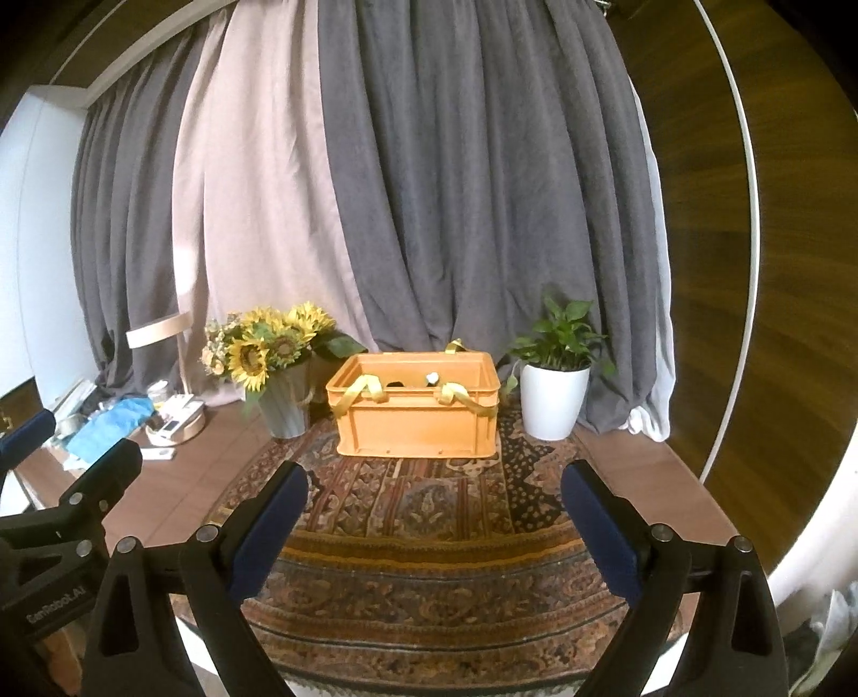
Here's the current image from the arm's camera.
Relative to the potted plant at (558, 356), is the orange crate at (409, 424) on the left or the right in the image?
Left.
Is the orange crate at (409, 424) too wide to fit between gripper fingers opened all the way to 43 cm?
No.
